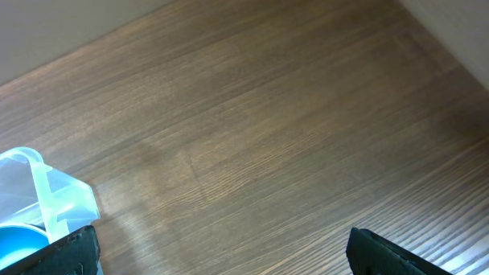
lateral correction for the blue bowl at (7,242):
left
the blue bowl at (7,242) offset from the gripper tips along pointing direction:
19.2 cm
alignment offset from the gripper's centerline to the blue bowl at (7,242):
30.5 cm left, 19.9 cm down
